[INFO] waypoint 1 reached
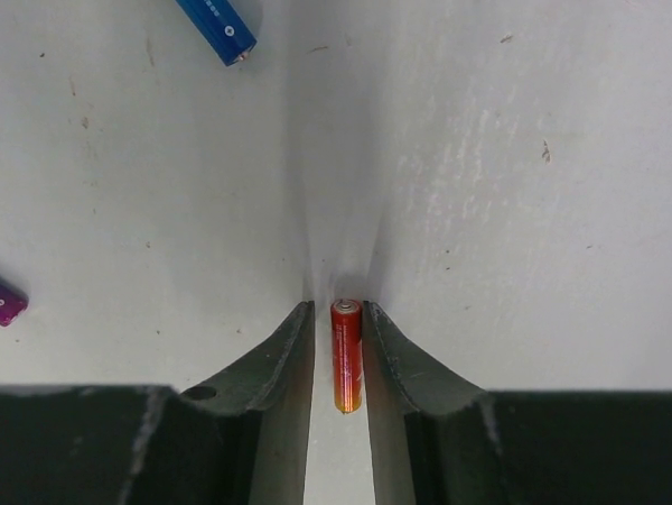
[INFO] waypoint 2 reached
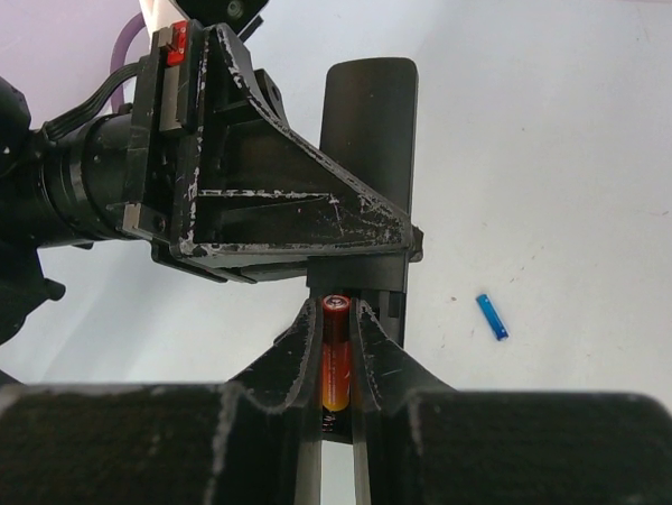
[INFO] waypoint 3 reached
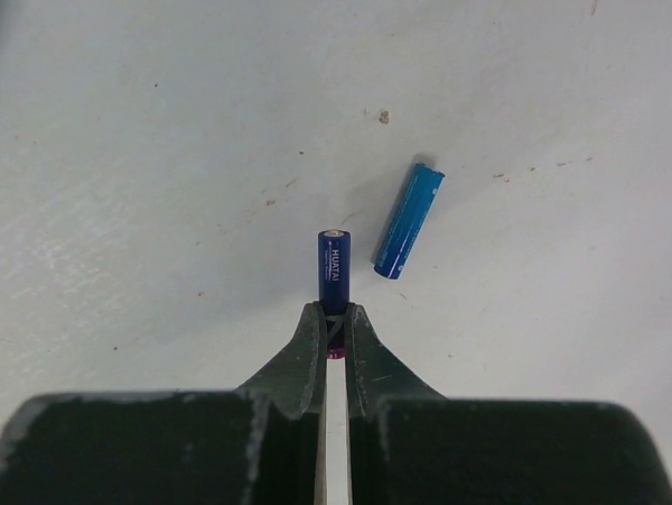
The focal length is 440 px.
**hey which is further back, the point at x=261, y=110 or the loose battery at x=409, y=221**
loose battery at x=409, y=221

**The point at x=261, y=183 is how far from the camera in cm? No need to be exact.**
14

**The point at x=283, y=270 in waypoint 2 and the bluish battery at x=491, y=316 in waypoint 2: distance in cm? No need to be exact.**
26

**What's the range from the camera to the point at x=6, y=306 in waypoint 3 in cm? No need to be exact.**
14

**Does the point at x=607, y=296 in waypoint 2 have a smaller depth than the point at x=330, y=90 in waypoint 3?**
no

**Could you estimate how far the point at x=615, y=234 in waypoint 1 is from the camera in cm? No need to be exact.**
14

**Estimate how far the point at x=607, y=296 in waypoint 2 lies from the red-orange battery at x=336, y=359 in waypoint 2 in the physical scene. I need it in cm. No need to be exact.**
34

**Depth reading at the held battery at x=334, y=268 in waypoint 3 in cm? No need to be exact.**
14

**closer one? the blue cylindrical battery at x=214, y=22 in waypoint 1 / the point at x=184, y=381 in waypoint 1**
blue cylindrical battery at x=214, y=22 in waypoint 1

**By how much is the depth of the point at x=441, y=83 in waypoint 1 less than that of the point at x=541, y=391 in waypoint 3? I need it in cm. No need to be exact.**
14

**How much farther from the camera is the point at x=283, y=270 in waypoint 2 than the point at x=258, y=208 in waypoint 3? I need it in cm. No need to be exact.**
4

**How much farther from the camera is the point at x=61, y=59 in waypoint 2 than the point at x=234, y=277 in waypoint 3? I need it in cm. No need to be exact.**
47

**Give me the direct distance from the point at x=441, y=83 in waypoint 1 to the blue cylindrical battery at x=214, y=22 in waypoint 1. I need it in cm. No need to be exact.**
6

